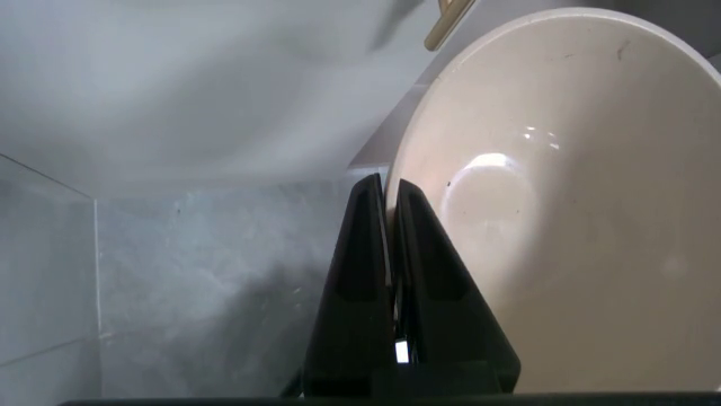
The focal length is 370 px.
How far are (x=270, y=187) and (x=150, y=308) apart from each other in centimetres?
30.1

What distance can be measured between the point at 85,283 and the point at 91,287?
20 mm

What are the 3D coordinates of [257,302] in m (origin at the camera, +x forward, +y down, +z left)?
(0.697, 0.180, 0.194)

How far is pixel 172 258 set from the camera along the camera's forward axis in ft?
2.15

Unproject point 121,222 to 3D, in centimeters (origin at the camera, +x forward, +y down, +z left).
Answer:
(63.3, 2.6, 41.3)

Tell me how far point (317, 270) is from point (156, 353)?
1.039ft

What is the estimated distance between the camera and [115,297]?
2.046 feet

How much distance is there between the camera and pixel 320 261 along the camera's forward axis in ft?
2.44

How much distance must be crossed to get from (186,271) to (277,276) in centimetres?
16.3

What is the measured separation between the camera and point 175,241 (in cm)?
65.9

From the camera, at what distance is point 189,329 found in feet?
2.15

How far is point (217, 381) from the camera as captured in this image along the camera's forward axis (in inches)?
26.22

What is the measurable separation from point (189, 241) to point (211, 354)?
20.8 centimetres

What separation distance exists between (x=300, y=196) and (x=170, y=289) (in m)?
0.29

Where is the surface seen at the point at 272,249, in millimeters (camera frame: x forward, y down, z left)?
(715, 82, 170)

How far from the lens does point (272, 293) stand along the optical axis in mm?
707

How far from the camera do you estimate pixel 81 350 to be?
22.53 inches

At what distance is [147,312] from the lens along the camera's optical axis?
63.8 cm
